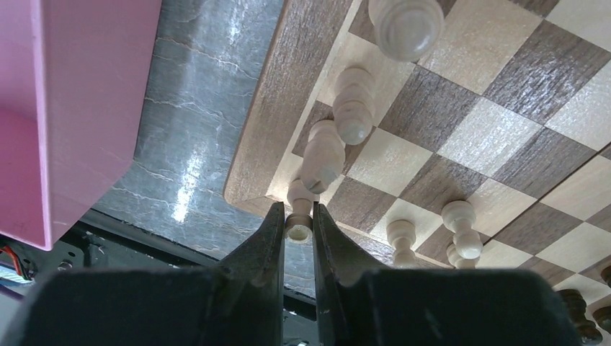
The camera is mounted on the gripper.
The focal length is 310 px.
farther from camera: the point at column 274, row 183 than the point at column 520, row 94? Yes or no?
yes
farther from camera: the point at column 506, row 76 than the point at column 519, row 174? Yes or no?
no
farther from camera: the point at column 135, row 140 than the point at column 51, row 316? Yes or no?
yes
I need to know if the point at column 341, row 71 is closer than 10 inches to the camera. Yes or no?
yes
